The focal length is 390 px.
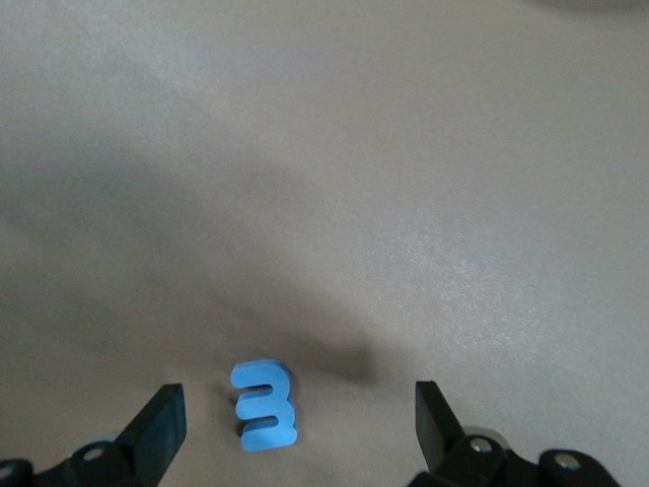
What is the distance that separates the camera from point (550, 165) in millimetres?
176

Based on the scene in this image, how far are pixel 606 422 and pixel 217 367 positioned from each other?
0.18m

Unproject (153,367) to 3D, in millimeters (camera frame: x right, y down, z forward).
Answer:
(-75, 53, 169)

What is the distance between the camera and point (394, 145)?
0.17 metres

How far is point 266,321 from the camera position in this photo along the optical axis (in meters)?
0.17

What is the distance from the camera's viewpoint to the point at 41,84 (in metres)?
0.16

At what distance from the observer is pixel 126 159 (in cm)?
16.7

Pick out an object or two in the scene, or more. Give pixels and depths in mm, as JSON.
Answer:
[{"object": "blue letter", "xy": [266, 406], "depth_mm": 165}]

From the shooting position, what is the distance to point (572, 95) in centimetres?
17.5

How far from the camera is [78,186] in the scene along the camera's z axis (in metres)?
0.17

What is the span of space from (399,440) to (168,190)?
150 millimetres

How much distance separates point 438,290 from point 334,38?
0.12 metres

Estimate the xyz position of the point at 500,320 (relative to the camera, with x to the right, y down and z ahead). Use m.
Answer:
(0.079, 0.034, 0.177)

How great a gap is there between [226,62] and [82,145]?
0.232 ft

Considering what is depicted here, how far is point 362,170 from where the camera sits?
171 mm
